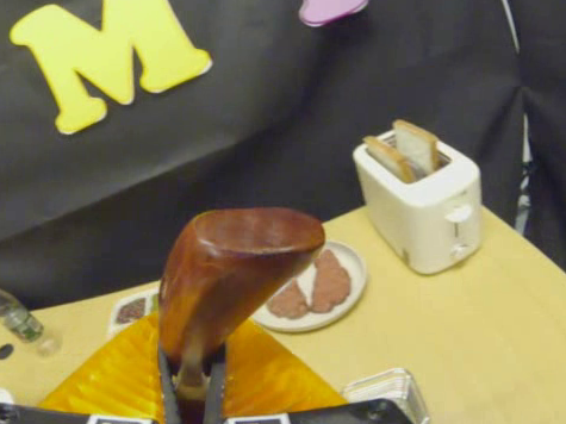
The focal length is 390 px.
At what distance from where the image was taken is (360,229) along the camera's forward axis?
0.716 meters

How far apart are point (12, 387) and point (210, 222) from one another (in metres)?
0.752

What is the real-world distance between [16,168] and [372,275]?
2.436ft

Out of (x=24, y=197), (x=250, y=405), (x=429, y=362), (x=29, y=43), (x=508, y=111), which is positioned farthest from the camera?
(x=508, y=111)

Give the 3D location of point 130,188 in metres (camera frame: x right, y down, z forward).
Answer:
(-0.318, -0.052, 0.754)

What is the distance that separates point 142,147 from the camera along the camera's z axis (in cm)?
73.3

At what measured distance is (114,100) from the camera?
26.81 inches

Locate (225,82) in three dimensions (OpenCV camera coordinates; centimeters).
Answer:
(-10.7, -29.2, 71.6)

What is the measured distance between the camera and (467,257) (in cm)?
56.1

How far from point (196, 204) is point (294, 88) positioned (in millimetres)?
352

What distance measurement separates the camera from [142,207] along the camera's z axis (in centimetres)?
78.5

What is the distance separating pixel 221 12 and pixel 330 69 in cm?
26.5

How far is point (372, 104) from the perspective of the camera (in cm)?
80.4

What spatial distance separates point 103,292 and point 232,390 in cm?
89.3

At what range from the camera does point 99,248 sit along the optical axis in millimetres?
800

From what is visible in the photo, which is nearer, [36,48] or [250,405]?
[250,405]

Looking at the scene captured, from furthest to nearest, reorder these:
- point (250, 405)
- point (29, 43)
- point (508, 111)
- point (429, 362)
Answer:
point (508, 111), point (29, 43), point (429, 362), point (250, 405)

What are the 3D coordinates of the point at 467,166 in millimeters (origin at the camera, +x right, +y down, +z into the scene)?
(266, -61, 493)

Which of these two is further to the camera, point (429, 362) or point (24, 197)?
point (24, 197)

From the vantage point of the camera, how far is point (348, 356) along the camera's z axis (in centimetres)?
48.7

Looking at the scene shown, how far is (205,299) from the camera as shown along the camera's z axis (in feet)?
0.275

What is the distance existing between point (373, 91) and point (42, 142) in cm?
72.8
